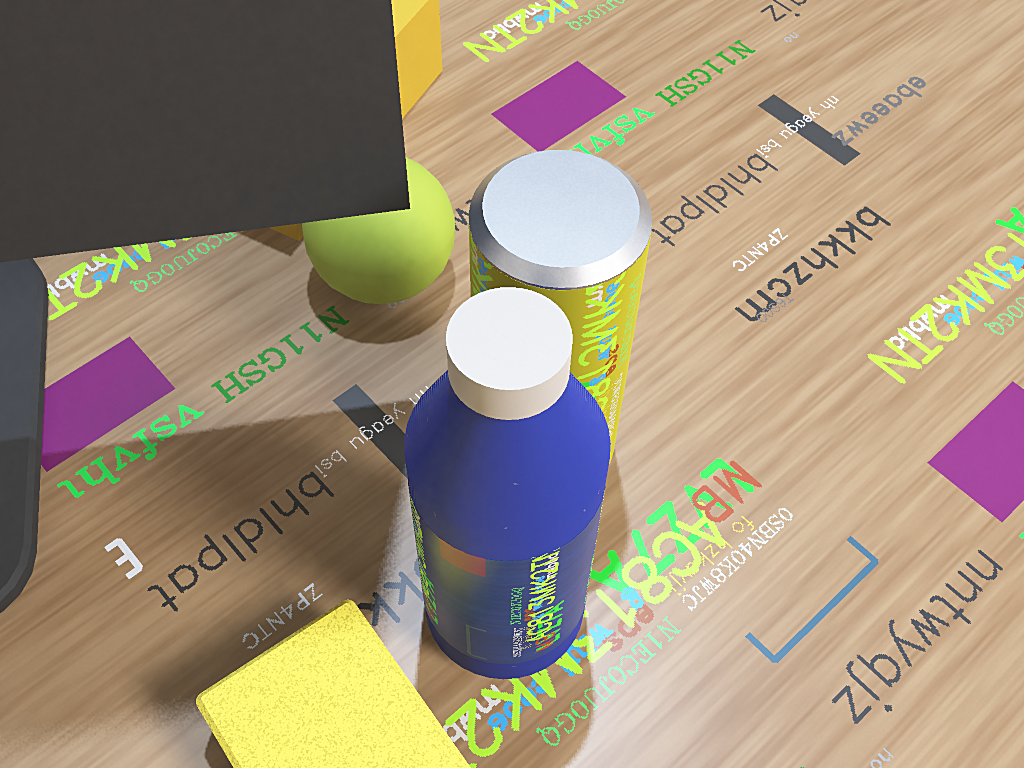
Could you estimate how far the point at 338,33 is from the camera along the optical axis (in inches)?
12.37

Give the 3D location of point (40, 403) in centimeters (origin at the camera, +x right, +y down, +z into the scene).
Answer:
(-18.1, 0.7, 43.8)

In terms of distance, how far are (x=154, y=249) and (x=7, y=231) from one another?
0.450ft

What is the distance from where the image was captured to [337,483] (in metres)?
0.427

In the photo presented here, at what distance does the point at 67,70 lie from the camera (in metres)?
0.308

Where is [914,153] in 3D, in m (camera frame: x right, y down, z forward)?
(0.186, -0.106, 0.526)

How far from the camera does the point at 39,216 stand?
35.0 centimetres

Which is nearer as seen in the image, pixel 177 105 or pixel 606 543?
pixel 177 105

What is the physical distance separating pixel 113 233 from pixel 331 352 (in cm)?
11.8

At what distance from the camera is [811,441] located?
44.0cm

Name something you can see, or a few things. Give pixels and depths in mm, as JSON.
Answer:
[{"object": "bottle", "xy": [506, 487], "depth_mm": 287}]

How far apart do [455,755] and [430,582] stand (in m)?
0.052

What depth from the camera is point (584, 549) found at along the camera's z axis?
0.327 meters

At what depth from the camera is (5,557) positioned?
1.306 feet

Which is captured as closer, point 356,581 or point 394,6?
point 356,581

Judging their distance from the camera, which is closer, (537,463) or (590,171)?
(537,463)

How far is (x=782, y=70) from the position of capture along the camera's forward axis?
556mm
